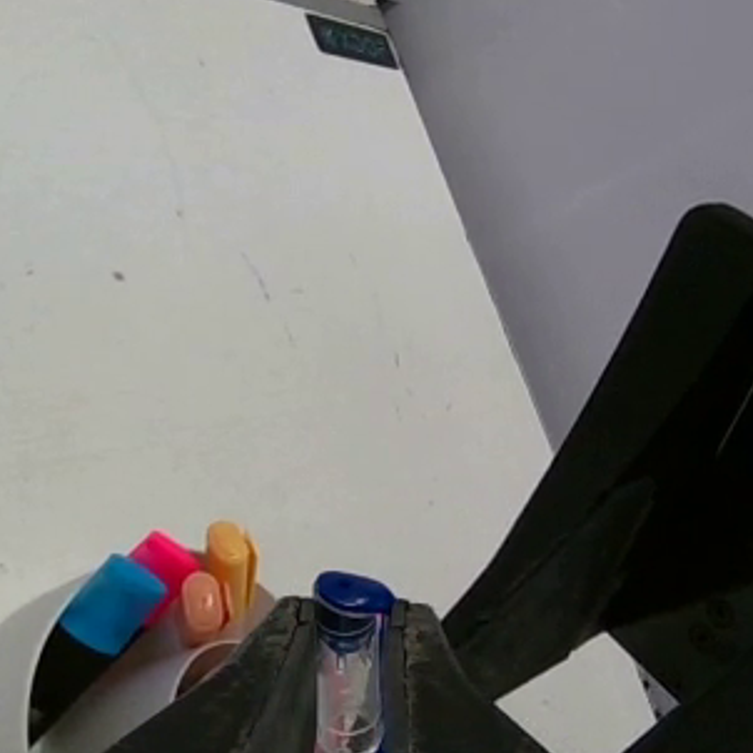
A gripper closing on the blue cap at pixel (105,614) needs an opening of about 3 cm.
